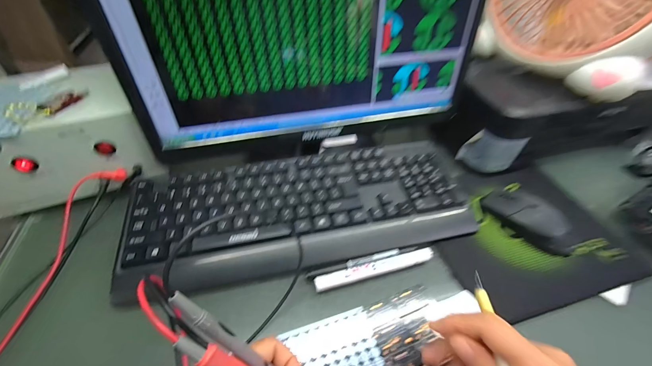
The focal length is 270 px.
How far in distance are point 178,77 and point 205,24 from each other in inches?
2.62

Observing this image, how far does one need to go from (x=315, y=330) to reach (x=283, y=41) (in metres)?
0.31

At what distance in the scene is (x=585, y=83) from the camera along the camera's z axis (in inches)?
14.74

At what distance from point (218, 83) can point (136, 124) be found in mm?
111

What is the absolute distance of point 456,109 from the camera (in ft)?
1.43

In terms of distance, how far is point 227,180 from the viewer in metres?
0.38

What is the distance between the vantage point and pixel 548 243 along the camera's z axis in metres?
0.35

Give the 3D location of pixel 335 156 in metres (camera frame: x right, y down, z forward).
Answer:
(0.014, -0.040, 0.408)

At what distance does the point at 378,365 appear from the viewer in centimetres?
25.4

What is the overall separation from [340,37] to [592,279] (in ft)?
1.37

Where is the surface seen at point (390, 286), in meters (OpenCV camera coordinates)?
(0.075, 0.121, 0.320)

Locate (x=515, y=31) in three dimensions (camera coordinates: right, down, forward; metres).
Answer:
(0.280, -0.225, 0.407)

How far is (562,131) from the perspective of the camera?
1.359ft

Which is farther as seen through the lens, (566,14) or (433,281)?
(566,14)

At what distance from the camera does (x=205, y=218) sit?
1.111 feet

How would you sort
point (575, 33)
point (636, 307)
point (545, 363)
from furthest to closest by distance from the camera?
point (575, 33) > point (636, 307) > point (545, 363)

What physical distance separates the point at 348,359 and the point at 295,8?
36.1 centimetres

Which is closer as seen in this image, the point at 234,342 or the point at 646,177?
the point at 234,342

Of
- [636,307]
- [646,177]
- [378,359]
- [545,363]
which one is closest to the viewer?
[545,363]

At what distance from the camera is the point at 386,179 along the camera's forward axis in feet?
1.27

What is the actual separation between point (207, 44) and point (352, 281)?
306mm

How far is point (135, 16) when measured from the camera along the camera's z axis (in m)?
0.27
